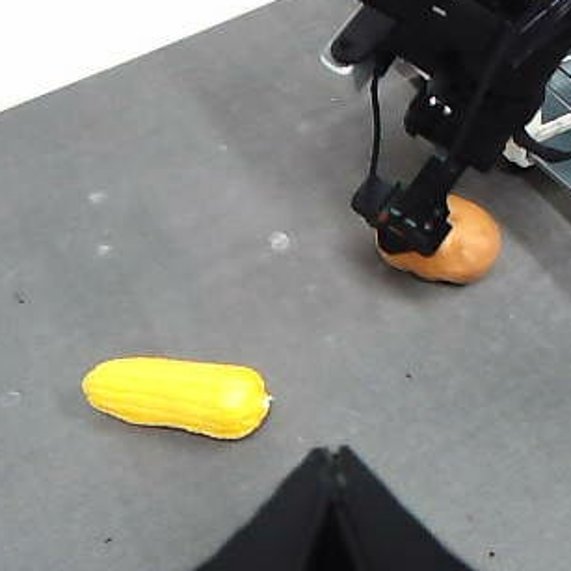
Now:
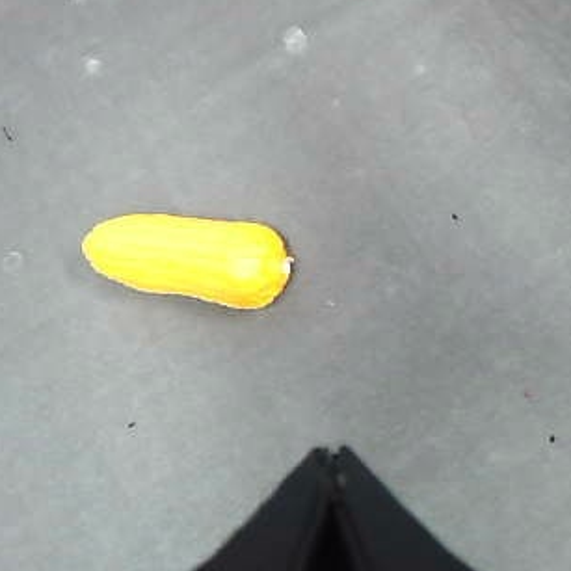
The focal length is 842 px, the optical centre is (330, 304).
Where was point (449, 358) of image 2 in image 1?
[403, 486]
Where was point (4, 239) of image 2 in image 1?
[5, 380]
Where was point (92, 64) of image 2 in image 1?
[103, 248]
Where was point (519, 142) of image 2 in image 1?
[461, 323]
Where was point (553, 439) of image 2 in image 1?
[492, 554]
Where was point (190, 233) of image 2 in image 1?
[186, 370]
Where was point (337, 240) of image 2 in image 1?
[308, 391]
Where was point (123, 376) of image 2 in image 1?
[105, 497]
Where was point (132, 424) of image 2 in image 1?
[109, 540]
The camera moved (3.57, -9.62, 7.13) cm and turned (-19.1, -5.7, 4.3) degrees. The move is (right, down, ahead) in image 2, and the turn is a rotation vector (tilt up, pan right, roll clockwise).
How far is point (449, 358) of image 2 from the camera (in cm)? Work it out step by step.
Match in image 1: (403, 486)
Lens distortion: small
With the camera's turn undone = (403, 486) rotated by (19.1, 5.7, -4.3) degrees = (490, 193)
Disparity in y = 193 - 358 = -165 px
Pixels from centre = 193 - 304 = -111 px
Depth = (focal length · move down - pixels from centre · move ahead) / disparity = (842 · (-9.62) - (-111) · 7.13) / (-165) = (-8100.04 - (-791.43)) / (-165) = -7308.61 / (-165) = 44.3 cm
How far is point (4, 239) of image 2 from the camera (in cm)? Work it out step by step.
Match in image 1: (5, 380)
Lens distortion: small
With the camera's turn undone = (5, 380) rotated by (19.1, 5.7, -4.3) degrees = (89, 118)
Disparity in y = 118 - 239 = -121 px
Pixels from centre = 118 - 304 = -186 px
Depth = (focal length · move down - pixels from centre · move ahead) / disparity = (842 · (-9.62) - (-186) · 7.13) / (-121) = (-8100.04 - (-1326.18)) / (-121) = -6773.86 / (-121) = 56.0 cm
